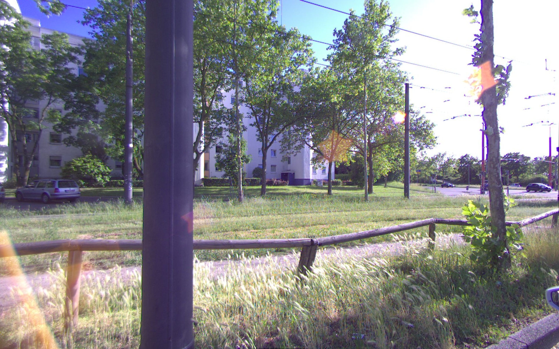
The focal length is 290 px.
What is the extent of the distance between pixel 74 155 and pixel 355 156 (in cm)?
4133

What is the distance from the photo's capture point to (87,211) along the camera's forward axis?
9544 mm

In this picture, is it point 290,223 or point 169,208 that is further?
point 169,208

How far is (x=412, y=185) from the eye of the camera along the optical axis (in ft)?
183

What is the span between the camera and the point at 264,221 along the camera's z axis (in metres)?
8.90

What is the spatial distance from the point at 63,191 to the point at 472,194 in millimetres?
21087

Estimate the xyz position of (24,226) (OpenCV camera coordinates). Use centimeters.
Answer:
(-695, 131, 776)

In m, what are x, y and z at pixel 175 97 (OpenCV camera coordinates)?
(-0.69, -0.50, 1.87)

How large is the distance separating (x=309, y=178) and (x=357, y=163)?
9.04 meters

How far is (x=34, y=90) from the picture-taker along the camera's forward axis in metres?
24.4

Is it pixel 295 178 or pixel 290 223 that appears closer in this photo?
pixel 290 223

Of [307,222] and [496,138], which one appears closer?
[496,138]

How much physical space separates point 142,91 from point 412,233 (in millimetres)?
7391

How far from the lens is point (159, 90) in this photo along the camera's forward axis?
1.78m

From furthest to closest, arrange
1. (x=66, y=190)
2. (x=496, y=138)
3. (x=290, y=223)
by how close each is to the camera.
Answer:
(x=66, y=190) > (x=290, y=223) > (x=496, y=138)

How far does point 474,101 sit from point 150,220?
322 inches

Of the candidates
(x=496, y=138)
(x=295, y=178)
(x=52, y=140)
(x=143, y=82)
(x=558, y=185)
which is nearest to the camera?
(x=143, y=82)

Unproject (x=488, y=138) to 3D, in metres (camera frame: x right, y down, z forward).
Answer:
(3.12, -0.56, 4.32)

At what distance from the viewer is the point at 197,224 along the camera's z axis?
25.8 feet

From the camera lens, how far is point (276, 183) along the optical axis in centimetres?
4734

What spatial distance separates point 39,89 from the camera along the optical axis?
29441mm

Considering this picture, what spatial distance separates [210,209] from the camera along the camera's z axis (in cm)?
1137

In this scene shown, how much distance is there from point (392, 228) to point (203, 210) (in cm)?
698
